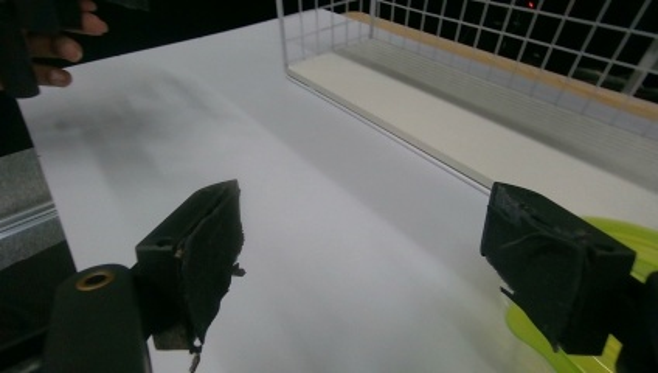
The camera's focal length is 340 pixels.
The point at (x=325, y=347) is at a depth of 18.4cm.
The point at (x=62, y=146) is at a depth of 32.4cm.
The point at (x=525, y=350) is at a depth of 18.1cm.
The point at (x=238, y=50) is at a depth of 50.6cm.
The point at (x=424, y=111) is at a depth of 34.2cm.
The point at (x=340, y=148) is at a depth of 32.0cm.
